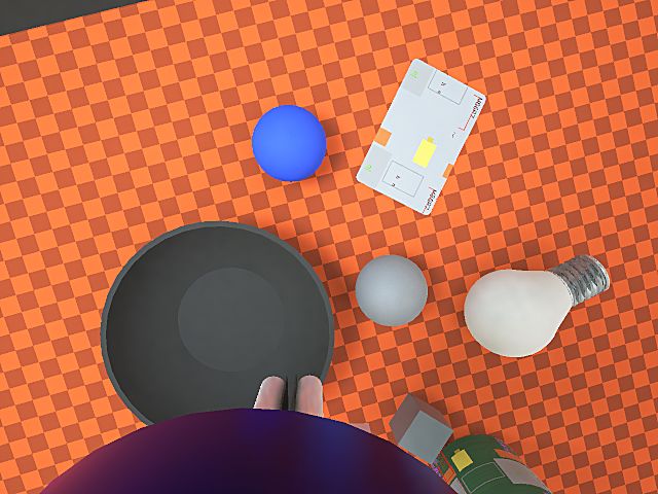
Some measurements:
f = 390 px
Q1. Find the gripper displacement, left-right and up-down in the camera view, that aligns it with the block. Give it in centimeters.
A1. right: 7.2, down: 6.5

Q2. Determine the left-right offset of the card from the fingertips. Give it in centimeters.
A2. right: 7.6

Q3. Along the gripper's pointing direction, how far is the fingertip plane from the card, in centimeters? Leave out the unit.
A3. 11.5

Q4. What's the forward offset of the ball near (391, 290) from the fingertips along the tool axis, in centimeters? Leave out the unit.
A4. 7.2

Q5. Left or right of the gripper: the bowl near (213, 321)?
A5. left

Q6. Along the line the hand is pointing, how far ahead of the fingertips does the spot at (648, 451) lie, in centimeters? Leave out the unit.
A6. 11.9

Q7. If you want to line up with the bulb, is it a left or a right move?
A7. right

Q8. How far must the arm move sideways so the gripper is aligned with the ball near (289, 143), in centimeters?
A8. left: 0.5

